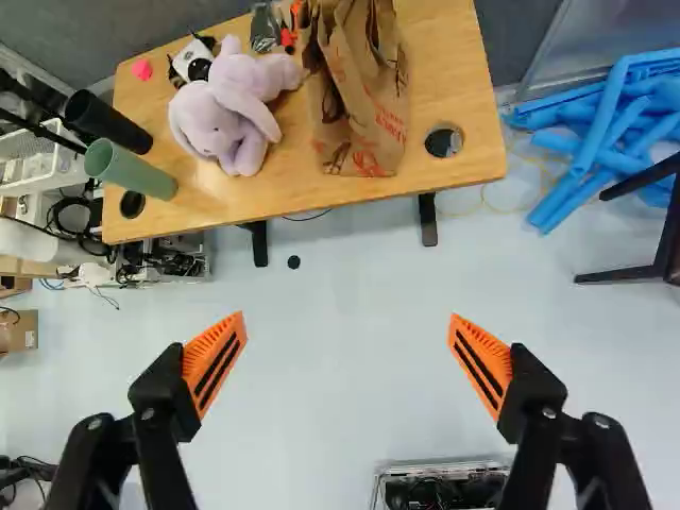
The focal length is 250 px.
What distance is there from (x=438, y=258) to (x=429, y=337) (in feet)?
1.198

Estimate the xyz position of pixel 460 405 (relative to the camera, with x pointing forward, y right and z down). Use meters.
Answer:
(1.104, 0.481, 0.611)

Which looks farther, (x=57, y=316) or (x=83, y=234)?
(x=57, y=316)

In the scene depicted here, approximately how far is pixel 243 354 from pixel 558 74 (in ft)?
6.458

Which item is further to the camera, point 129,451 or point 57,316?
point 57,316

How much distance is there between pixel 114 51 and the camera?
78.2 centimetres

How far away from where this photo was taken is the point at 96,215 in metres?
1.011

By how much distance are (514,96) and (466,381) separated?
4.276 feet

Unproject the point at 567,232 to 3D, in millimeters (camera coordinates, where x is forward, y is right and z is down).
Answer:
(1095, 947, -144)

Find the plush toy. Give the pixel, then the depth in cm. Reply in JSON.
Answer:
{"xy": [230, 118], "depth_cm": 49.4}

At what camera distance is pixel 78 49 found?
774mm

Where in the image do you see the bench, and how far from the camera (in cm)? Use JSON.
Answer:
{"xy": [462, 85], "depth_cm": 54.4}

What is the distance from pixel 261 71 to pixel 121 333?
177.2 cm

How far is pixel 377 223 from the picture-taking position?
4.196 ft

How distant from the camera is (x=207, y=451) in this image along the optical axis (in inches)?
52.24

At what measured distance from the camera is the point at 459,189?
3.981ft

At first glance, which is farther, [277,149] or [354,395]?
[354,395]

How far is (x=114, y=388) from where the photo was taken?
150.9cm

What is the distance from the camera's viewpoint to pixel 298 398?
4.109ft
